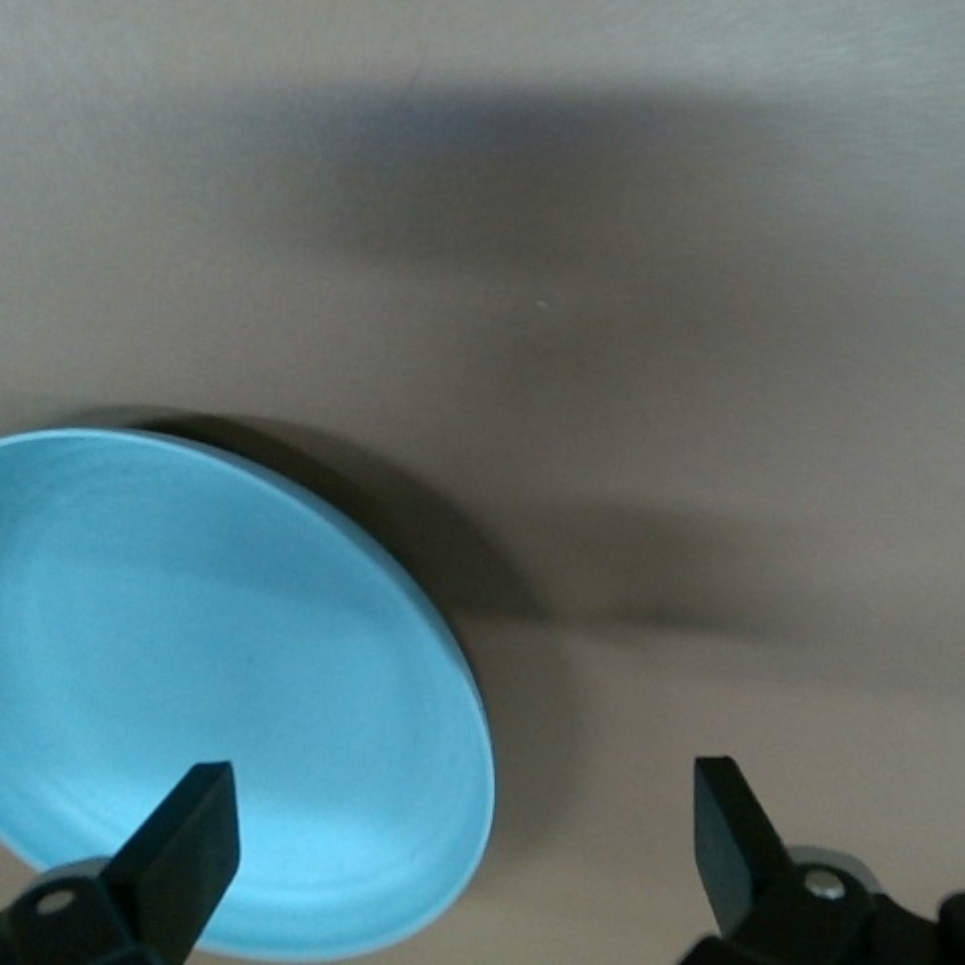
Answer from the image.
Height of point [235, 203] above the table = 0 in
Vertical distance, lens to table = 7 in
